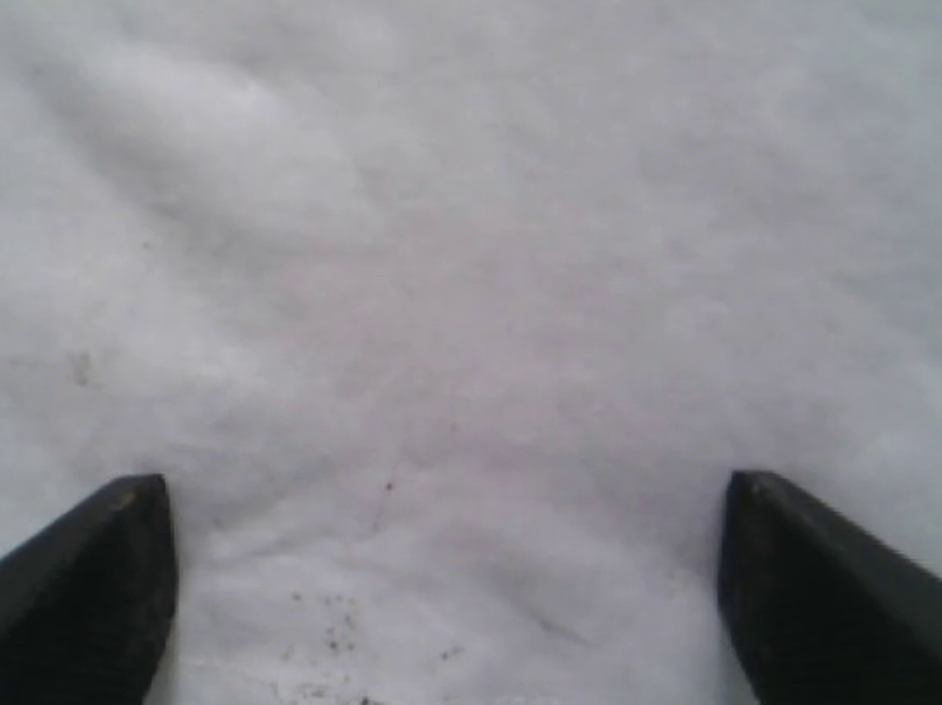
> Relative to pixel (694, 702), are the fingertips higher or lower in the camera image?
The fingertips are higher in the camera image.
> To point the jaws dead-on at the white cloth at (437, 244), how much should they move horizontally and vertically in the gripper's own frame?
It's 2 millimetres left and 40 millimetres up in the gripper's frame.
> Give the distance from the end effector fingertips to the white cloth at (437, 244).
Estimated at 40 millimetres.
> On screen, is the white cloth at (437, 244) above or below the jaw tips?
In the frame, the white cloth at (437, 244) is above the jaw tips.
